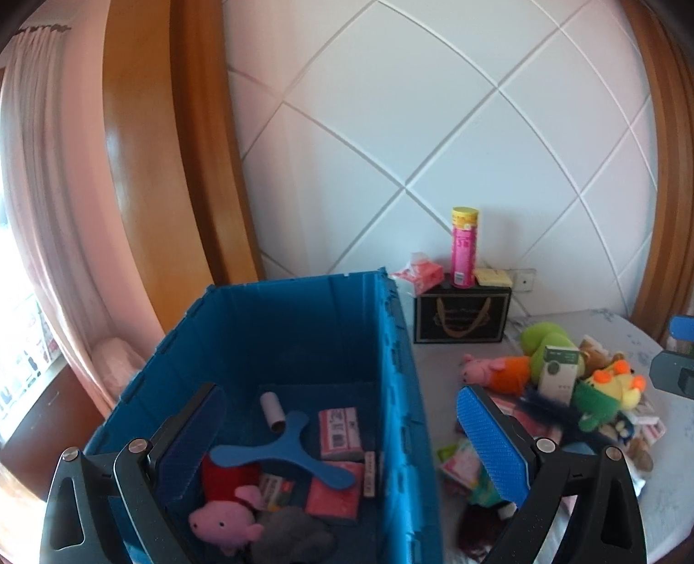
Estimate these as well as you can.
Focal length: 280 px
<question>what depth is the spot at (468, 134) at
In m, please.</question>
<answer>About 0.643 meters.</answer>
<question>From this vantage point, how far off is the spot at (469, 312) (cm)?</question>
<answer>About 72.4 centimeters.</answer>
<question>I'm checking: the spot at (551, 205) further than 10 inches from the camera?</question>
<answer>Yep.</answer>
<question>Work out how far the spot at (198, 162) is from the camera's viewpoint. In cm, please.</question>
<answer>About 63.1 centimeters.</answer>
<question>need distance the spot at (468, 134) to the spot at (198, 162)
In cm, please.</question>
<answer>About 72.5 centimeters.</answer>
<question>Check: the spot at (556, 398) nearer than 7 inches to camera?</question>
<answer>Nope.</answer>
